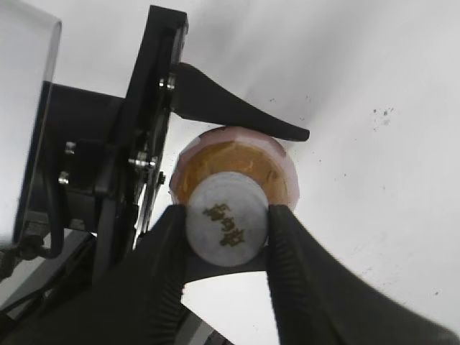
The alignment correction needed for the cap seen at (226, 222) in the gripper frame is 0.1 cm left and 1.4 cm up.
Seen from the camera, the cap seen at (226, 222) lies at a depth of 10.2 cm.
